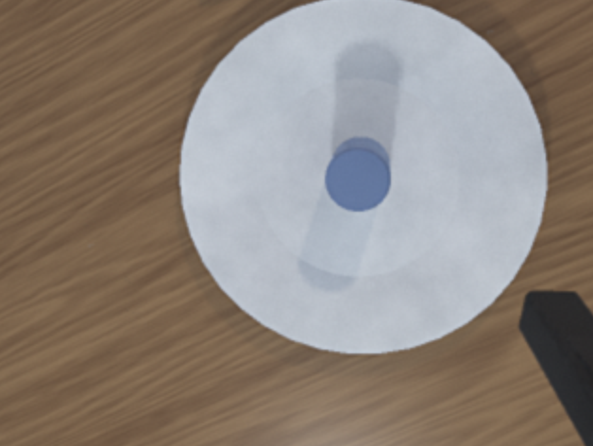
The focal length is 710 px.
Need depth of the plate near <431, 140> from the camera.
Approximately 0.388 metres.
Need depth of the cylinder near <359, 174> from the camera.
Approximately 0.351 metres.
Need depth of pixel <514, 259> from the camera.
Approximately 0.388 metres.
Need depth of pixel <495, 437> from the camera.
Approximately 0.429 metres.
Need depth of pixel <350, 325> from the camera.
Approximately 0.410 metres.
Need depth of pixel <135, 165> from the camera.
Approximately 0.416 metres.
